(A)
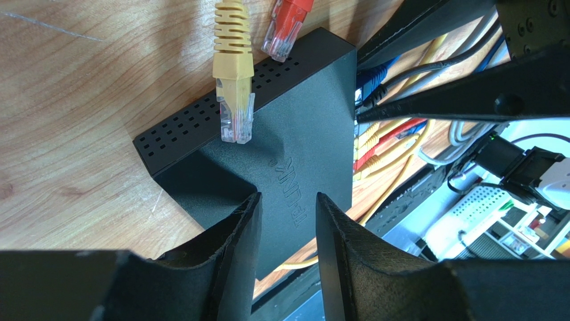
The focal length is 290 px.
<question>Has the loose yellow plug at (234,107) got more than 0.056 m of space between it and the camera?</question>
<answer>yes</answer>
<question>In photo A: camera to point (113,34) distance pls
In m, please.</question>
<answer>0.090 m</answer>
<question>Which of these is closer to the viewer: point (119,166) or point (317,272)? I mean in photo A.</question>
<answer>point (119,166)</answer>
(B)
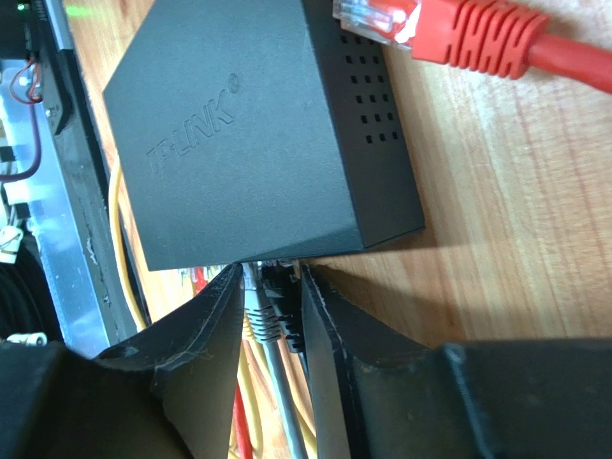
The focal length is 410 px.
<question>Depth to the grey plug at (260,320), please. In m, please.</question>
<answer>0.143 m</answer>
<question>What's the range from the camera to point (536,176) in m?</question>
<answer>0.089 m</answer>
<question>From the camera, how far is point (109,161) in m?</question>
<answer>0.315 m</answer>
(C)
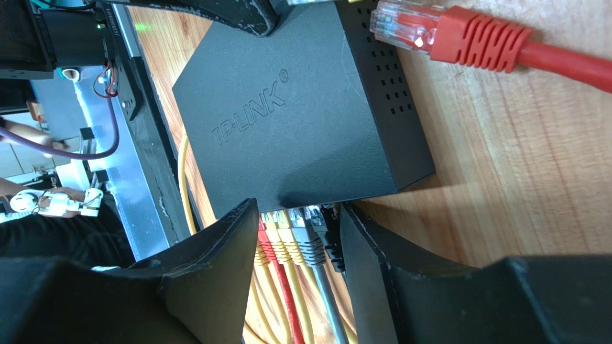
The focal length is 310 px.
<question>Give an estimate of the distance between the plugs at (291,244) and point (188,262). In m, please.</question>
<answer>0.082 m</answer>
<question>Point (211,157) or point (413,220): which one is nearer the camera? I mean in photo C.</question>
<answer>point (413,220)</answer>
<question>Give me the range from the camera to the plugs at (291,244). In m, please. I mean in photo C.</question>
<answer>0.153 m</answer>
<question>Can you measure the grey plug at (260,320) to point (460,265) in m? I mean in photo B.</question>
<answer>0.070 m</answer>
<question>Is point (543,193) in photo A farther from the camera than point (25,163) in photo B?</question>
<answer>no</answer>
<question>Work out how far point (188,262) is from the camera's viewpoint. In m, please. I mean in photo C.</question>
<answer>0.075 m</answer>
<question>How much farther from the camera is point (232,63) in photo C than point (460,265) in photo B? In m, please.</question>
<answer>0.042 m</answer>
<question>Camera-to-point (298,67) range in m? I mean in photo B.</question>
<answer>0.099 m</answer>
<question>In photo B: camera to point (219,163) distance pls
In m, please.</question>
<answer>0.135 m</answer>
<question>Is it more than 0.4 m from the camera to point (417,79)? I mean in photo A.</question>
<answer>no</answer>
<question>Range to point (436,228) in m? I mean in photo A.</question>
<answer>0.872 m</answer>
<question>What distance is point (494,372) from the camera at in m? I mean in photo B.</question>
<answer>0.033 m</answer>
